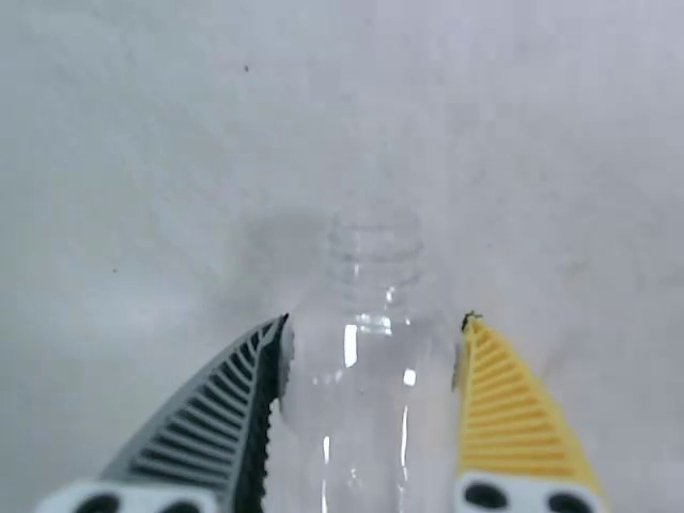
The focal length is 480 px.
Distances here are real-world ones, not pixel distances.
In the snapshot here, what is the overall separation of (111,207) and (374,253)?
0.069 meters

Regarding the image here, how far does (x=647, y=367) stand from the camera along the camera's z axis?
0.129 metres

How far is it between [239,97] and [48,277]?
2.78 inches

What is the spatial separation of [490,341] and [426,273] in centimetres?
2.4

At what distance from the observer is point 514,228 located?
0.398 feet

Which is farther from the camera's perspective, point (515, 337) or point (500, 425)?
point (515, 337)

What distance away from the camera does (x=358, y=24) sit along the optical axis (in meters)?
0.112

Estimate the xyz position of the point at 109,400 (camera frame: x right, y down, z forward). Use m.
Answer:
(-0.067, 0.040, 0.138)

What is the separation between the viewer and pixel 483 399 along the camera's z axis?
3.89 inches

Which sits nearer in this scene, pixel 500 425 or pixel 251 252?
pixel 500 425

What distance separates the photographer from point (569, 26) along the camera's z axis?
0.110 metres

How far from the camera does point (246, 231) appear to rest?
4.90 inches

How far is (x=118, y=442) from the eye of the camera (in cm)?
14.2

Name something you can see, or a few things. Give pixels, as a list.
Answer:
- clear bottle (370, 363)

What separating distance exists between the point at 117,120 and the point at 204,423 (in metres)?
0.077

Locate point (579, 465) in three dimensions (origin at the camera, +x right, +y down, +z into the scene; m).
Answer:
(0.040, 0.035, 0.082)

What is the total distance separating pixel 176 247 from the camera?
12.6 cm
